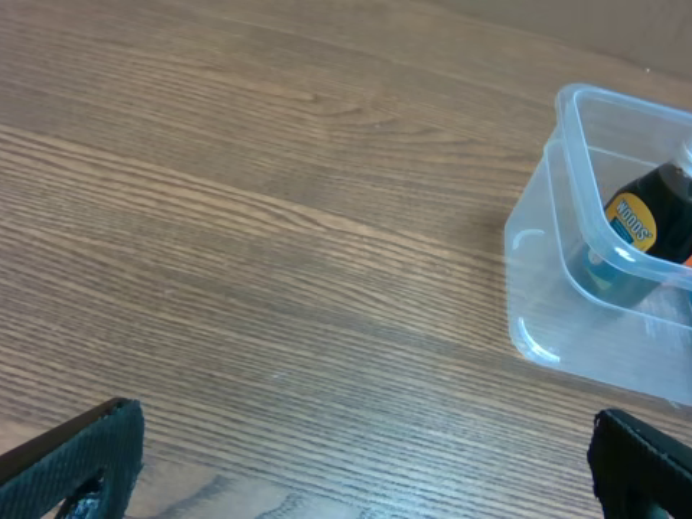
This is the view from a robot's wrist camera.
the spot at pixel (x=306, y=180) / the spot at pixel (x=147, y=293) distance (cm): 12.3
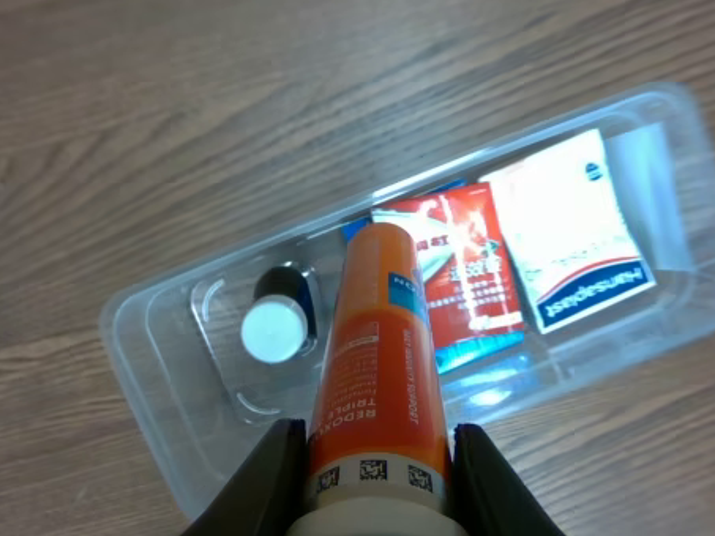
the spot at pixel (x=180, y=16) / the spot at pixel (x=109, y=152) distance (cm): 10.2
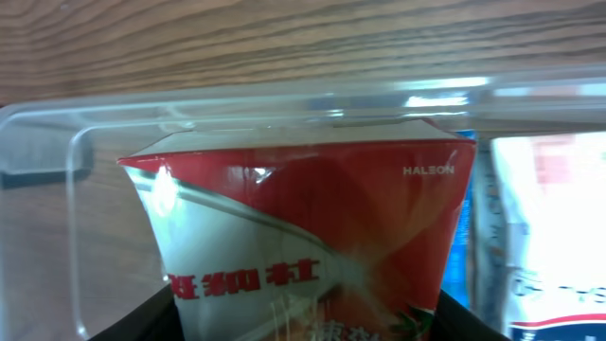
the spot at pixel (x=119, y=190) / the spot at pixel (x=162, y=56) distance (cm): 10.8
